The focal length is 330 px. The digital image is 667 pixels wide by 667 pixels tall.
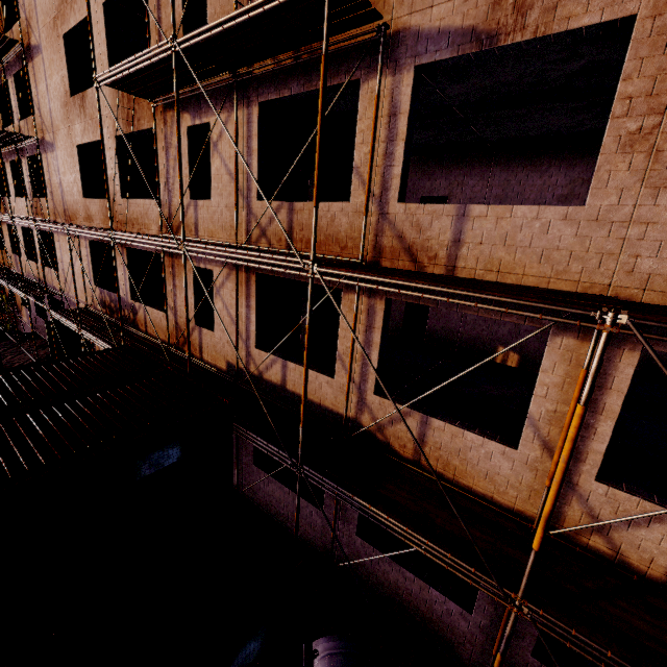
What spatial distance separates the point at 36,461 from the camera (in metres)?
5.12

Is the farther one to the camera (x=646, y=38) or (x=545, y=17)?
(x=545, y=17)

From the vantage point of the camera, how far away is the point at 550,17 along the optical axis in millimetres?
4531

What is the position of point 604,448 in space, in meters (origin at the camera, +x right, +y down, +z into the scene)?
(4.11, 1.74, 5.04)

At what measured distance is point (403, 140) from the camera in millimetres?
6023

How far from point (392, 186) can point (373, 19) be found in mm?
2598

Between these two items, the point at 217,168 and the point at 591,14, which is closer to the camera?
the point at 591,14

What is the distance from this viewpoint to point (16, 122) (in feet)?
62.8

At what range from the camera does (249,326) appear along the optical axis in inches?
380

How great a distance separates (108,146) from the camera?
507 inches

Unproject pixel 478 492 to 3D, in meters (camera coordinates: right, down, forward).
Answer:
(2.78, 3.04, 6.37)

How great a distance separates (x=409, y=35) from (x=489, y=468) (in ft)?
25.3

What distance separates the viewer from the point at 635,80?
416cm

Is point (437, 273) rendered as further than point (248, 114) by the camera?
No

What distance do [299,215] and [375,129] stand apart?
2.51 m

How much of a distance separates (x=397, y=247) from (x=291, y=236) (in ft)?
9.36

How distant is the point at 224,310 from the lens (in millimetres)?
10250

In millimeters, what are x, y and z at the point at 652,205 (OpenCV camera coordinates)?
(4089, -1634, 4270)

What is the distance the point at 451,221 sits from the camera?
5.78m

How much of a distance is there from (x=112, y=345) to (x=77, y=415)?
6.81 m

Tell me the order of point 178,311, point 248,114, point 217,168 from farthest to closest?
point 178,311
point 217,168
point 248,114

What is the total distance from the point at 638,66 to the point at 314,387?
771cm

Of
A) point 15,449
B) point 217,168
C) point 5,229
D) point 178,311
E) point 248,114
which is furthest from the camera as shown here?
point 5,229
